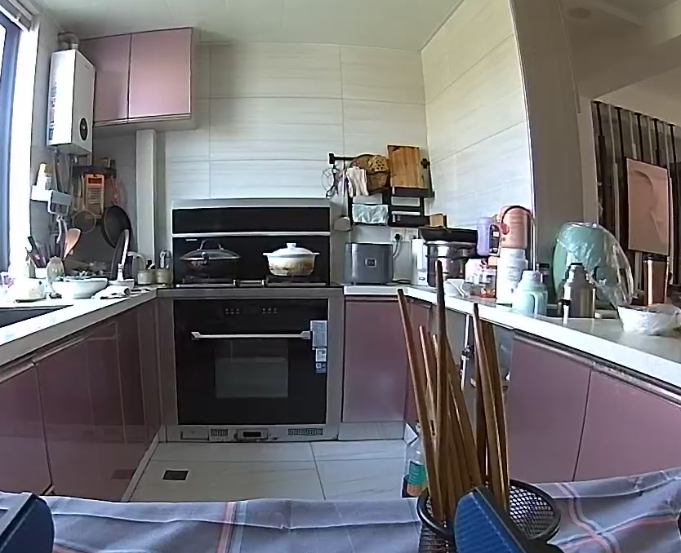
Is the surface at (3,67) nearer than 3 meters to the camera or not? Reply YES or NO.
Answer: YES
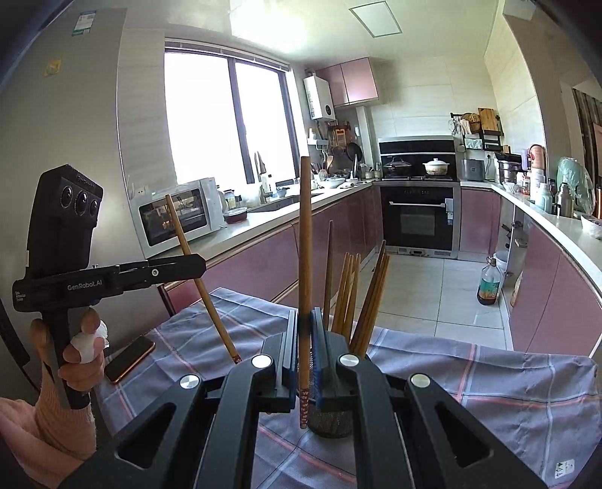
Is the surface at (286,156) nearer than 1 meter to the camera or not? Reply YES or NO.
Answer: NO
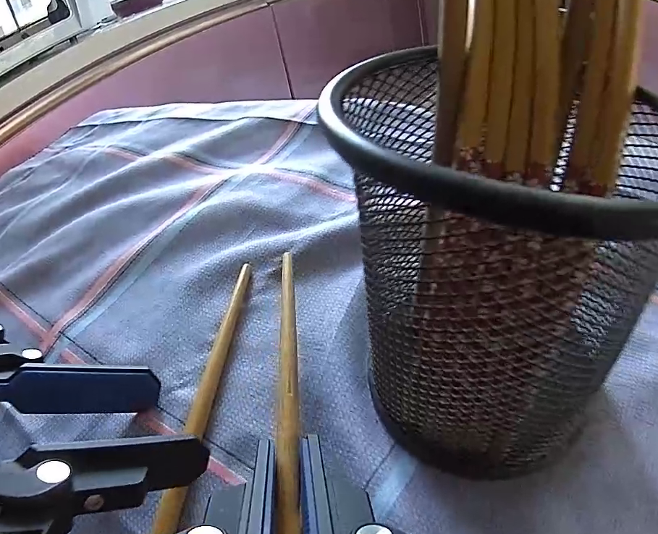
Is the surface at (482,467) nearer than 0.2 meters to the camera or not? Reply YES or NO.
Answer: YES
